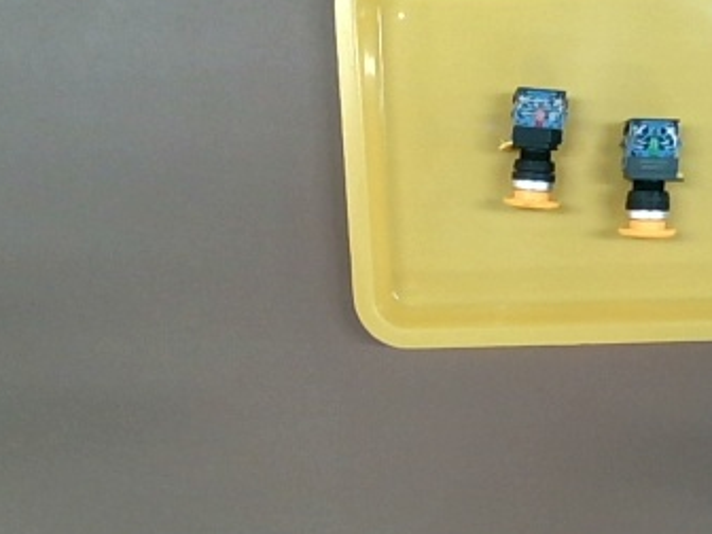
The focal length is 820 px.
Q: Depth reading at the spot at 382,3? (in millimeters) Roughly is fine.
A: 555
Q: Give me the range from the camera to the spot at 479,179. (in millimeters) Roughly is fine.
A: 567
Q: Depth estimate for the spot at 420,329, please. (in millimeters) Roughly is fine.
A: 567
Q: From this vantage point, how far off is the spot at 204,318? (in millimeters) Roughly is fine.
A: 619
